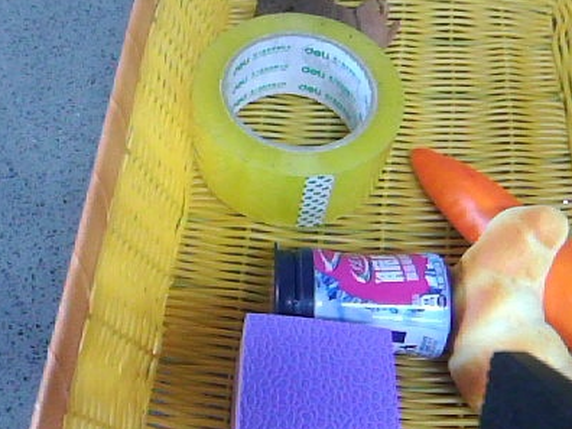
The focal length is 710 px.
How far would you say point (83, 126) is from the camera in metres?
0.430

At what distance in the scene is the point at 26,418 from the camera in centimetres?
33.4

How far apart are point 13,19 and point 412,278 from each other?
12.83 inches

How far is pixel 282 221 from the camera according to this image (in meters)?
0.383

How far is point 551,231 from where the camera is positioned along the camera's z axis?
32.7 centimetres

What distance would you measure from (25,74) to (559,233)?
0.328 meters

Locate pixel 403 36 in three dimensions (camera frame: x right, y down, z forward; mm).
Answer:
(75, -114, 469)

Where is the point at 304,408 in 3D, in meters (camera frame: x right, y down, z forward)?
(0.007, 0.073, 0.270)

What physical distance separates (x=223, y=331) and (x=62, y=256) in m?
0.102

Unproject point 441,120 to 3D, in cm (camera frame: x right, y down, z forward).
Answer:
(9.2, -5.6, 43.3)

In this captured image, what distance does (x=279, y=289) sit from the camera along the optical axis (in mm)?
318

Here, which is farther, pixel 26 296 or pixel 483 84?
pixel 483 84

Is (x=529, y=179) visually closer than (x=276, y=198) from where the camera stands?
No

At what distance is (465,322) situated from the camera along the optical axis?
317 millimetres

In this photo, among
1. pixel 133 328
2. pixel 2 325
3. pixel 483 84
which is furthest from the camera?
pixel 483 84

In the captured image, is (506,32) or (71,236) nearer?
(71,236)

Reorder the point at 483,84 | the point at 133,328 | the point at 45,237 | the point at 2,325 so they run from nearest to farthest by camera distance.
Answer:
the point at 133,328 → the point at 2,325 → the point at 45,237 → the point at 483,84

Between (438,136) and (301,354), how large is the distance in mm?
195

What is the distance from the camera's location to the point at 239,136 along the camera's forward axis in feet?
1.167

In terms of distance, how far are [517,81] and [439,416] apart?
0.720ft

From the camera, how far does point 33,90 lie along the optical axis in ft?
1.454

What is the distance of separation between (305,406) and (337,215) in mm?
137

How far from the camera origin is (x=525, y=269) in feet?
1.054
